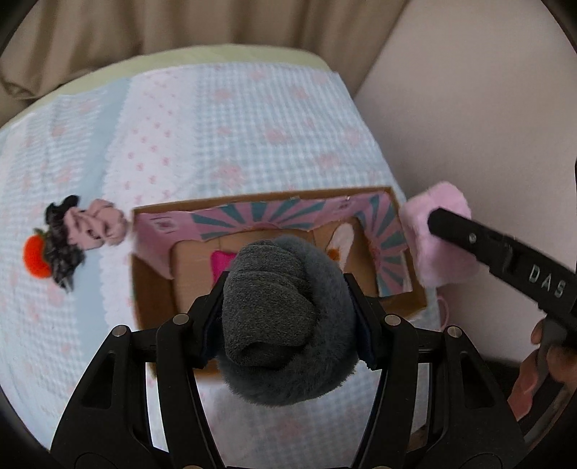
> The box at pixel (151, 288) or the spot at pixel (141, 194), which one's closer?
The box at pixel (151, 288)
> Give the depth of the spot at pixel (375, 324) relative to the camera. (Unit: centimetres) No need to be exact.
7 centimetres
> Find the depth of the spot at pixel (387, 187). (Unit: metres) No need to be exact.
0.27 metres
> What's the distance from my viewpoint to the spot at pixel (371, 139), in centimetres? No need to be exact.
44 centimetres
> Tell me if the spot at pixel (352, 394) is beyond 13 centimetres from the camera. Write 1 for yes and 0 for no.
1
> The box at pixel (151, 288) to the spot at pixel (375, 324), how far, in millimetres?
229 millimetres
